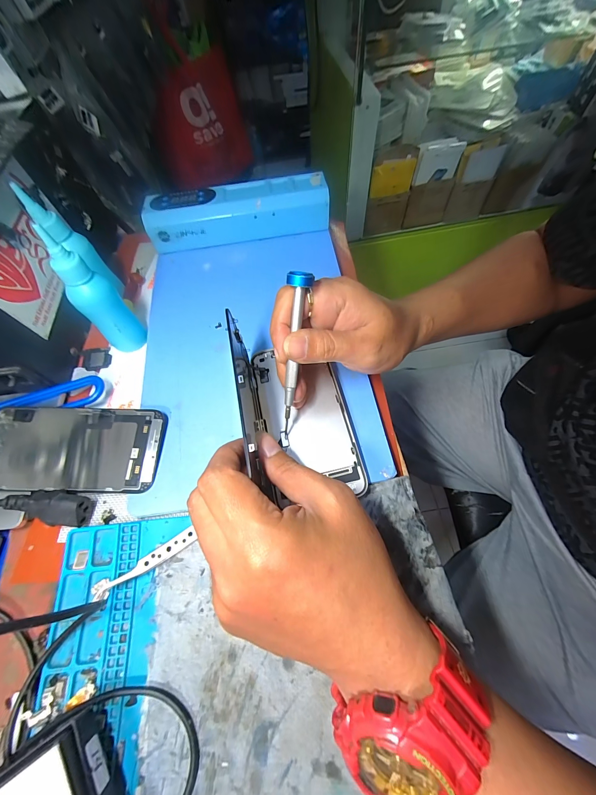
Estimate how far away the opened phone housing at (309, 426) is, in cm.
24.3
